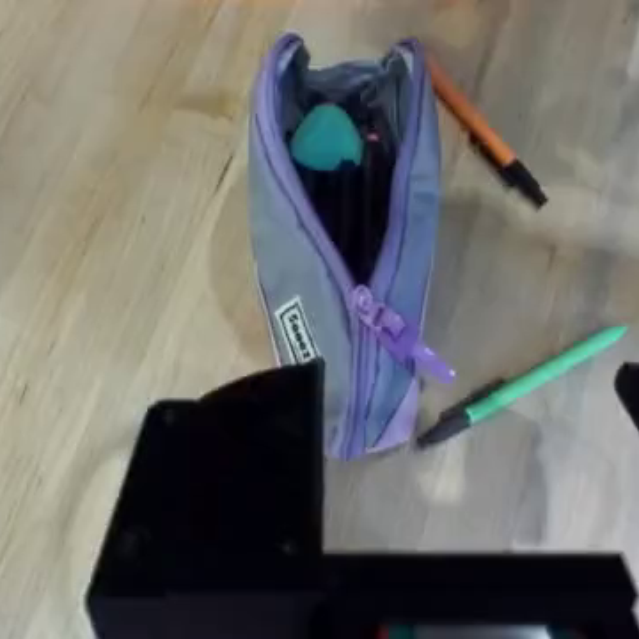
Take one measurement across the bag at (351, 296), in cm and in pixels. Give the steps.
Physical size ~ 22.1 cm
Opposite edges: (337, 67), (362, 455)
Size in pixels = sqrt((362 - 337)**2 + (455 - 67)**2) = 389 px
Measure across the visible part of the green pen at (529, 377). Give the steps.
Physical size ~ 14.3 cm
Opposite edges: (417, 439), (624, 326)
Size in pixels = sqrt((624 - 417)**2 + (439 - 326)**2) = 236 px
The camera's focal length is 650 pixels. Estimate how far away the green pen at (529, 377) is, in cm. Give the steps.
Depth = focal length * physical size / size in pixels = 650 * 14.3 / 236 = 39.4 cm
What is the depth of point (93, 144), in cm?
40.2
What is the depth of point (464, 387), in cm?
38.0
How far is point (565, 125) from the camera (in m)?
0.425
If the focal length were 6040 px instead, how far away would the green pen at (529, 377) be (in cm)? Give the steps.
Depth = focal length * physical size / size in pixels = 6040 * 14.3 / 236 = 366.0 cm
